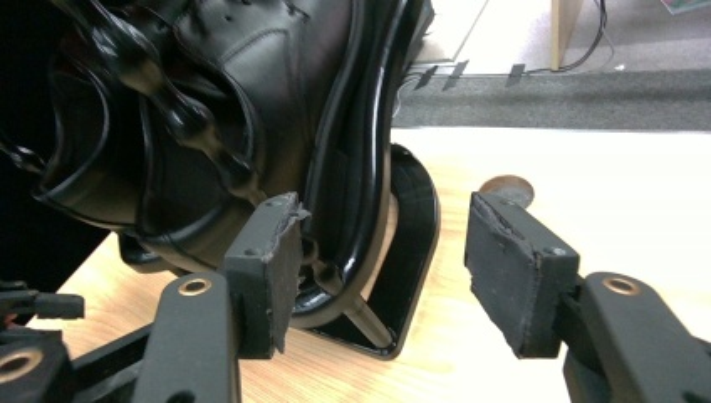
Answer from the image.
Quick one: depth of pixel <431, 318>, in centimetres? 29.1
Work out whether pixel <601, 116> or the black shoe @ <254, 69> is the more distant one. pixel <601, 116>
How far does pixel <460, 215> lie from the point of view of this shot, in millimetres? 344
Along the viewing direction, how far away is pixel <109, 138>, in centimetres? 23.8
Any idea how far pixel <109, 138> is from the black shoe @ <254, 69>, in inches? 4.9
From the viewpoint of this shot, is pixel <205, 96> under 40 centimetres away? Yes
